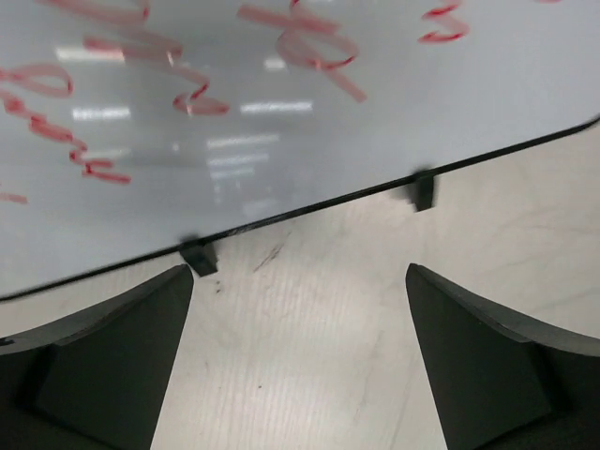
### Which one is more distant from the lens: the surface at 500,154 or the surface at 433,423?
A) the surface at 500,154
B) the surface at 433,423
B)

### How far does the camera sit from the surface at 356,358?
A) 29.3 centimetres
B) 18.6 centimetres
A)

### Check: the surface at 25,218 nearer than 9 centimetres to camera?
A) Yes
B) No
B)

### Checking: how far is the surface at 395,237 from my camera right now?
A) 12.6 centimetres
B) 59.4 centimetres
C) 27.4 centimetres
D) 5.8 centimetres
C)

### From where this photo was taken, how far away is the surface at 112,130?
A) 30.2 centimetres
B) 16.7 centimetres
B)

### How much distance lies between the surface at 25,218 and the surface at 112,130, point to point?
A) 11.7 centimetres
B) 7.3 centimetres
B)

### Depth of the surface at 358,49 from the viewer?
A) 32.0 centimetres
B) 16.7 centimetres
B)

